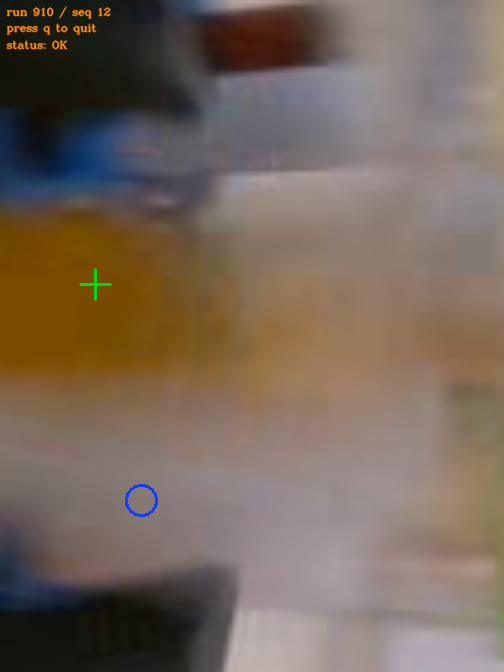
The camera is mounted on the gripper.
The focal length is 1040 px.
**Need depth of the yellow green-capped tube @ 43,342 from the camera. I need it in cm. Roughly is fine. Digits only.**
10

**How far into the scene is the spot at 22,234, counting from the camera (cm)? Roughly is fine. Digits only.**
10

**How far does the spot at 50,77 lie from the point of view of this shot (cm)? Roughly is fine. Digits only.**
8

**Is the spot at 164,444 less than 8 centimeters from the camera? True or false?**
False.

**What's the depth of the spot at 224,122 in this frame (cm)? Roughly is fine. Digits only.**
16

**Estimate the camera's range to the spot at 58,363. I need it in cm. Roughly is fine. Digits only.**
10

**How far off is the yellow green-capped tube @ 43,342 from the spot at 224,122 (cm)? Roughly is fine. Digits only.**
7

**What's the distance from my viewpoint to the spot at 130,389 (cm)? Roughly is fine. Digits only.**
10

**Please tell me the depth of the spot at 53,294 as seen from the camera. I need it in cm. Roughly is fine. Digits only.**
10

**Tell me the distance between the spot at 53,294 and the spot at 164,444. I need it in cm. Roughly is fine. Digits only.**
2

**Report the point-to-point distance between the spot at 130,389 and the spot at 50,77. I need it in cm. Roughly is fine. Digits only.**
3

